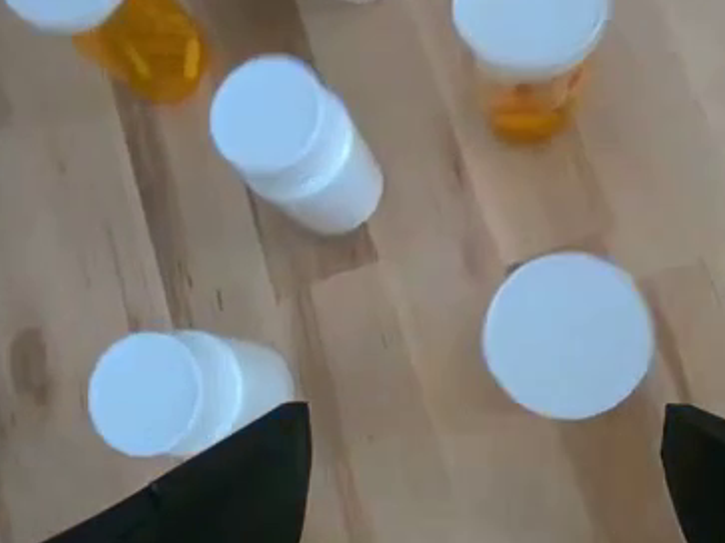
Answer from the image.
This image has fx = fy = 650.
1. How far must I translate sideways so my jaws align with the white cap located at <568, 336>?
Close to 0.026 metres right.
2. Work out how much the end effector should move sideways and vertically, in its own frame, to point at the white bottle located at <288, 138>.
Go 0.052 metres left and 0.039 metres up.
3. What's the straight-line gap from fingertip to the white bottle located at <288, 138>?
It measures 0.117 metres.
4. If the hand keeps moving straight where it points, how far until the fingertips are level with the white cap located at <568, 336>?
0.064 metres forward.
